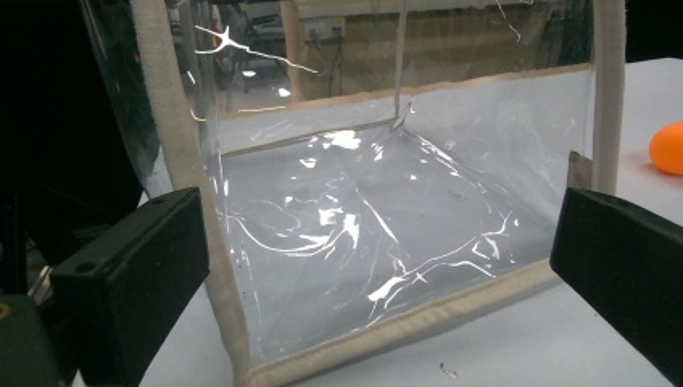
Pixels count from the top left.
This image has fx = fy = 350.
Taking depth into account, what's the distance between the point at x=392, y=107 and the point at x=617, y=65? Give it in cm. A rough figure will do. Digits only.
29

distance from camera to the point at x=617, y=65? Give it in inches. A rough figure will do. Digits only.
6

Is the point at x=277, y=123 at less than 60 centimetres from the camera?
Yes

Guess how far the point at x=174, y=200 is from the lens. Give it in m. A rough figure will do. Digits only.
0.08

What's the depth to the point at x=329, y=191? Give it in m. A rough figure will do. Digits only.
0.27

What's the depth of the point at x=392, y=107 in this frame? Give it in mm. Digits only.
437

